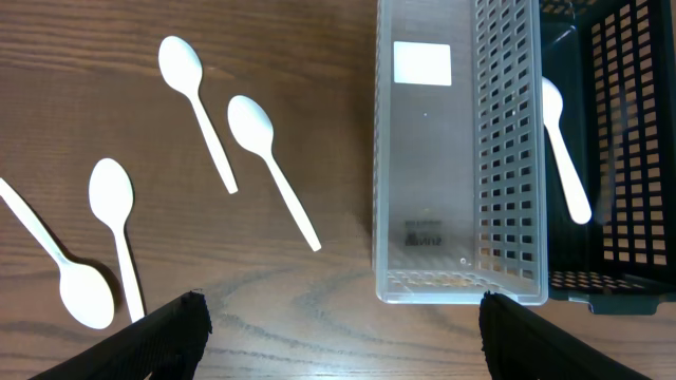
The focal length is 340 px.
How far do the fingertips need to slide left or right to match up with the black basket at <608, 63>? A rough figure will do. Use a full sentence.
To line the gripper up with the black basket, it needs to move 265mm to the right.

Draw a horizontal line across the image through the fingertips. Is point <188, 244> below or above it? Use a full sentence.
Point <188, 244> appears above the fingertips in the image.

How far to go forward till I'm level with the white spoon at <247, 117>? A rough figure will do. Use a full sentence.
The fingertips would come level with the white spoon at <247, 117> after a forward move of 258mm.

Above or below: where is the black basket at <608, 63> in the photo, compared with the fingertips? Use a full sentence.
In the photo, the black basket at <608, 63> is above the fingertips.

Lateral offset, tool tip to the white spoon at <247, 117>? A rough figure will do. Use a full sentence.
In the left-right direction, the white spoon at <247, 117> is displaced from the claw by 90mm to the left.

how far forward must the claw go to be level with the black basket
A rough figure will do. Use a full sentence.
Only counting the approach direction, the black basket is forward of the fingertip plane by 287mm.

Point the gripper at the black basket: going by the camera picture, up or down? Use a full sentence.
In the wrist camera frame, the gripper points at the black basket by going up.

